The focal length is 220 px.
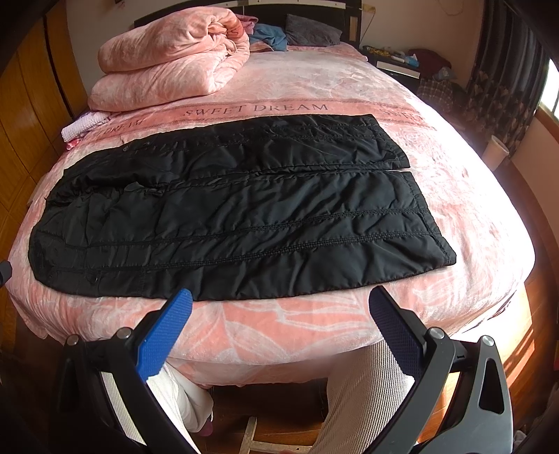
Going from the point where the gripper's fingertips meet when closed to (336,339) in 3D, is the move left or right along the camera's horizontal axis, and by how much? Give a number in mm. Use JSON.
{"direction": "right", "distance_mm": 61}

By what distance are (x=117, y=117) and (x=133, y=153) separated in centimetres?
48.9

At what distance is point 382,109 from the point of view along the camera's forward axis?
532mm

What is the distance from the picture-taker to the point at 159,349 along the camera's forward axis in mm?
70

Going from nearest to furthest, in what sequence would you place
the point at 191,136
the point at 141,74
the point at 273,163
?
the point at 273,163, the point at 191,136, the point at 141,74

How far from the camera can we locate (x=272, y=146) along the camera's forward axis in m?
0.374

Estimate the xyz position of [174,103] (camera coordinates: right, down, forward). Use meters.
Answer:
(-0.374, -0.440, 0.583)

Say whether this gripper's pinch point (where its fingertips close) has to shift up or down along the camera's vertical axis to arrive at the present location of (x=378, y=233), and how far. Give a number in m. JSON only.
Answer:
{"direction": "up", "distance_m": 0.032}

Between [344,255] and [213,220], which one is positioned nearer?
[344,255]

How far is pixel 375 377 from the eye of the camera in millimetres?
200

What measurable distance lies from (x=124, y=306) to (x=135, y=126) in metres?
0.588

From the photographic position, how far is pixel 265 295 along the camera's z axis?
0.235 m

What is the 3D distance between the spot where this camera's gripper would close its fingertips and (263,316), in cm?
11.5

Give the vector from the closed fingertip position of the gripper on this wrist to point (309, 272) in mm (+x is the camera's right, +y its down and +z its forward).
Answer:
(32, 14, 116)

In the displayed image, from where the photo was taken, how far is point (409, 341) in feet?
0.212

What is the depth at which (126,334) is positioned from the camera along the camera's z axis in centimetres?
6.1

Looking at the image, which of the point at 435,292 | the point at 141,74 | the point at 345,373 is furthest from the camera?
the point at 141,74

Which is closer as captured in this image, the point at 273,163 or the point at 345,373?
the point at 345,373

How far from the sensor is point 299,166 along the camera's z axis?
0.350 m

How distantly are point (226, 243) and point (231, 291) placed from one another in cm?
6.8

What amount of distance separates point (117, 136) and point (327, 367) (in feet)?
2.785

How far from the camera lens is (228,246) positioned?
275mm

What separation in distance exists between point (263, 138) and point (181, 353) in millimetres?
386

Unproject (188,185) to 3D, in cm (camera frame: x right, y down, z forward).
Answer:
(-15.4, -7.4, 32.6)

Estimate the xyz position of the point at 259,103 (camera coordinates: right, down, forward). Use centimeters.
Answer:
(-6.3, -36.3, 53.6)

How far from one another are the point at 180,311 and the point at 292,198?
0.241m

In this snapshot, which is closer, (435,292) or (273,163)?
(435,292)
